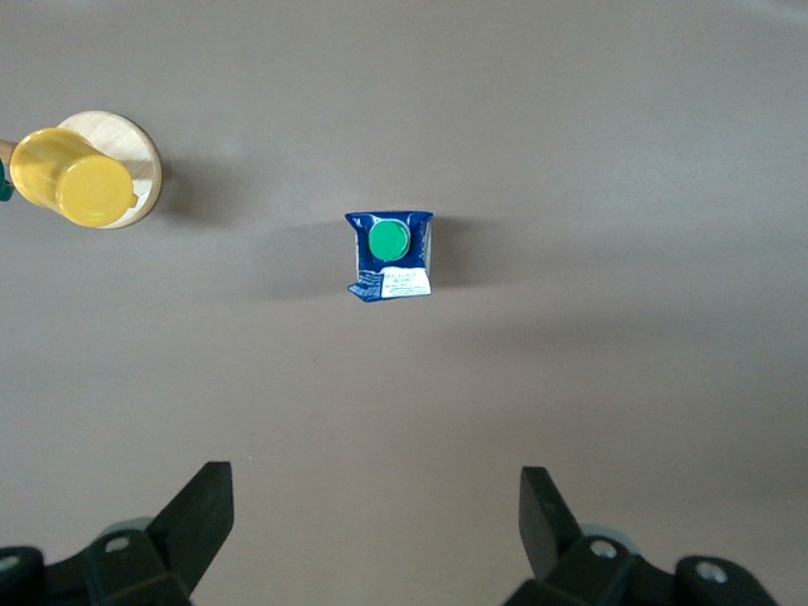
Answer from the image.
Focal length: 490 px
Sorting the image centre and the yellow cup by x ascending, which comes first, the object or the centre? The object
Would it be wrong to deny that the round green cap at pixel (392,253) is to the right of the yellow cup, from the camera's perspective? Yes
